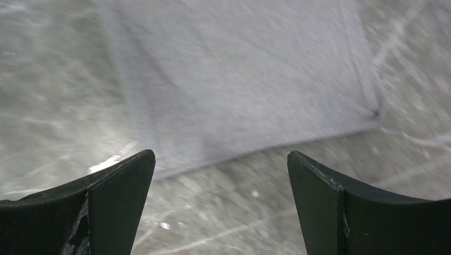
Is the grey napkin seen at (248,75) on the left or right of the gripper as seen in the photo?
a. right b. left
a

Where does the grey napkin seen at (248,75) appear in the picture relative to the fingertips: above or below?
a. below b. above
b

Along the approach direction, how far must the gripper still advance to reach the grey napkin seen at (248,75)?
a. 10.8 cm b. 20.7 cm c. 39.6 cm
a

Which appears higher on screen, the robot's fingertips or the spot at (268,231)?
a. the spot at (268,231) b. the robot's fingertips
b

